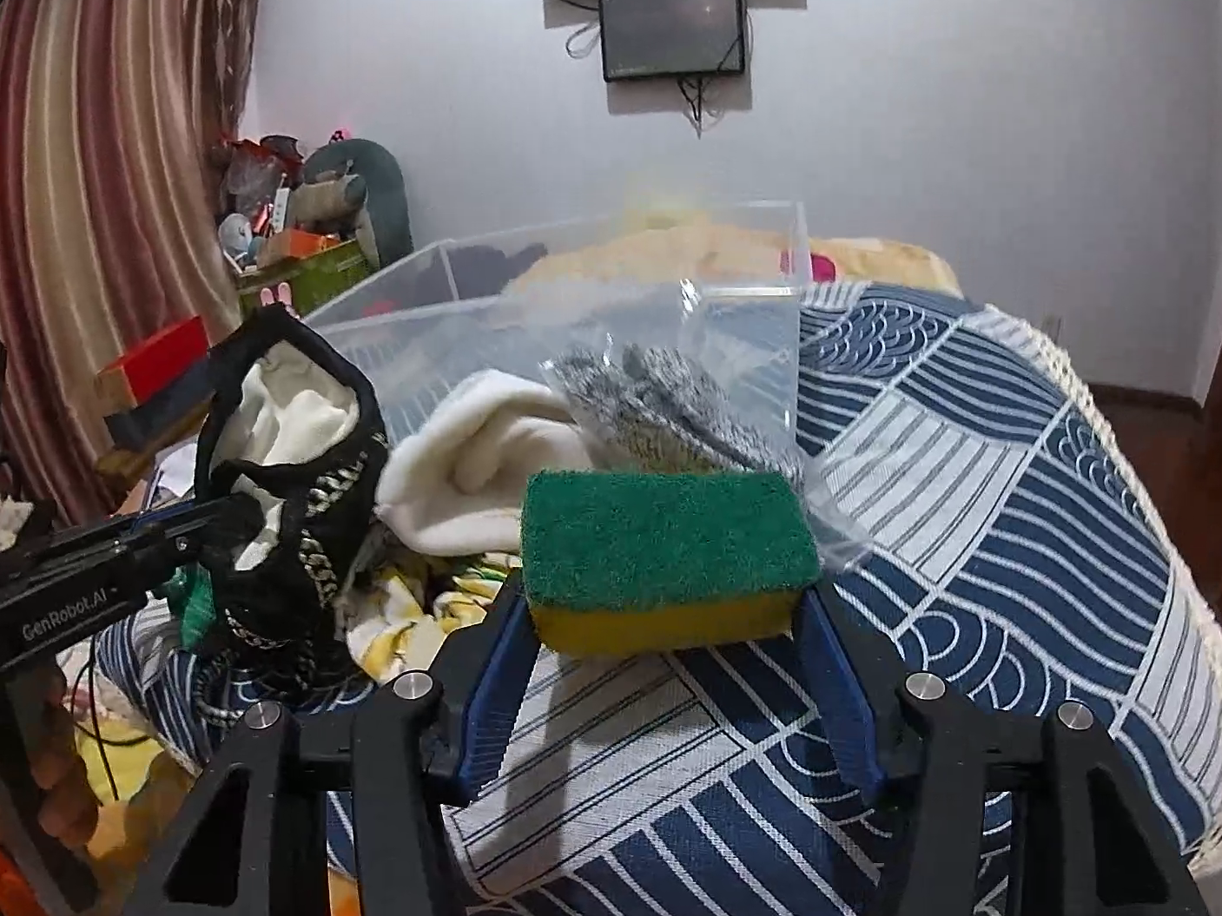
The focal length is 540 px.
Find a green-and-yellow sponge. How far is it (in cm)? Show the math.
Pixel: (664, 554)
Edges: (522, 567), (817, 555)
Span in pixels = sqrt((817 - 522)**2 + (567 - 555)**2) = 295 px
Actual span ~ 5.9 cm
Depth = focal length * actual span / span in pixels = 540 * 5.9 / 295 = 10.8 cm
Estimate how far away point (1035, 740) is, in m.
0.061
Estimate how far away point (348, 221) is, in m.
1.449
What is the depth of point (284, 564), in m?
0.119
